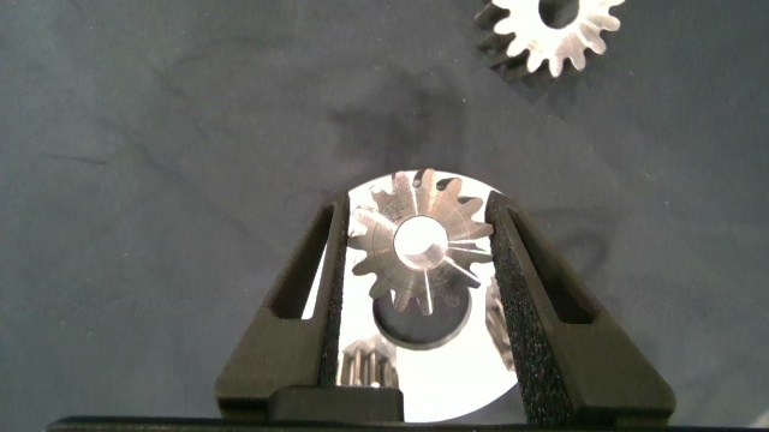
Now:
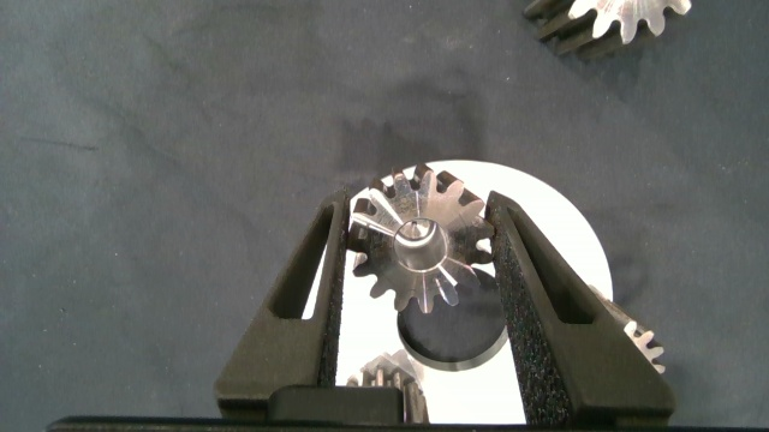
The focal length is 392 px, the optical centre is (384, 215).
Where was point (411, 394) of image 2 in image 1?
[385, 372]
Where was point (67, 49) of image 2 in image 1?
[80, 77]
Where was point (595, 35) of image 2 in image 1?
[530, 70]
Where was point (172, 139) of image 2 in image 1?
[174, 154]
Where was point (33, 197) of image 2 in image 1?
[50, 205]
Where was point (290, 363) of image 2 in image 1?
on the gripper
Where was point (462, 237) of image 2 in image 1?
moved
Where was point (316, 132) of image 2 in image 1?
[300, 147]
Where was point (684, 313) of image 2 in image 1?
[619, 299]
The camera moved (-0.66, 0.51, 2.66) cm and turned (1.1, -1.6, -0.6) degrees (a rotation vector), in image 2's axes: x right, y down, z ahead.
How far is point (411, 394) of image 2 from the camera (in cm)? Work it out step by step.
In image 1: (385, 372)
Lens distortion: small
Without the rotation = (385, 372) rotated by (-1.1, 1.6, 0.6) degrees = (394, 381)
Parallax in x = 394 - 411 = -17 px
Pixels from centre = 394 - 384 = 10 px
Depth = (focal length * move right - pixels from centre * move ahead) / parallax = (392 * (-0.66) - 10 * 2.66) / (-17) = (-258.72 - 26.6) / (-17) = -285.32 / (-17) = 16.8 cm
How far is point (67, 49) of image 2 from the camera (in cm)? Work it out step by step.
In image 1: (80, 77)
Lens distortion: small
Without the rotation = (80, 77) rotated by (-1.1, 1.6, 0.6) degrees = (100, 85)
Parallax in y = 85 - 49 = 36 px
Pixels from centre = 85 - 215 = -130 px
Depth = (focal length * move down - pixels from centre * move ahead) / parallax = (392 * 0.51 - (-130) * 2.66) / 36 = (199.92 - (-345.8)) / 36 = 545.72 / 36 = 15.2 cm
